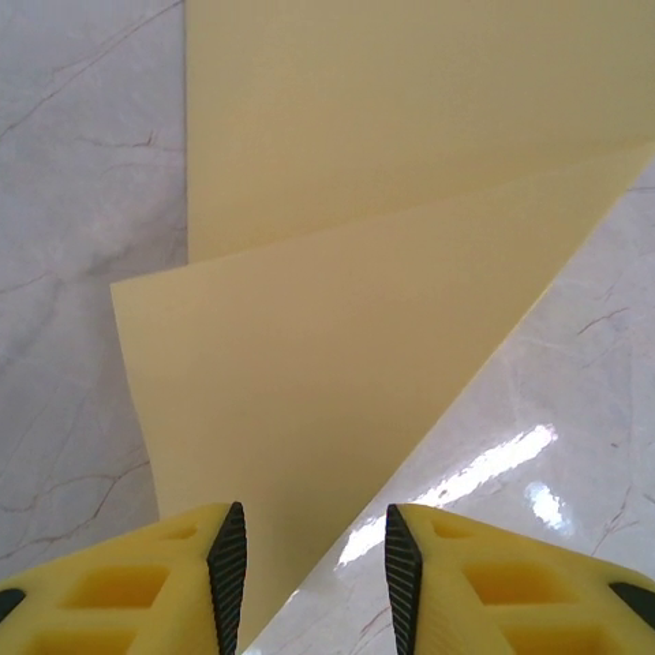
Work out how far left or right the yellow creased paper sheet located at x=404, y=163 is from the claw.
About 2.4 centimetres right.

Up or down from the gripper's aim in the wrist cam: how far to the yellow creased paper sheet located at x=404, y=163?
Go 5.0 centimetres up.

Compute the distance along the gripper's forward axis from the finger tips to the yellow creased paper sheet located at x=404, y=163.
7.8 centimetres.

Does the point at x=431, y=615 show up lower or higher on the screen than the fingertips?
In the frame, the point at x=431, y=615 appears lower than the fingertips.

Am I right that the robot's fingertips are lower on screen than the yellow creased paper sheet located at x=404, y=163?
Yes.

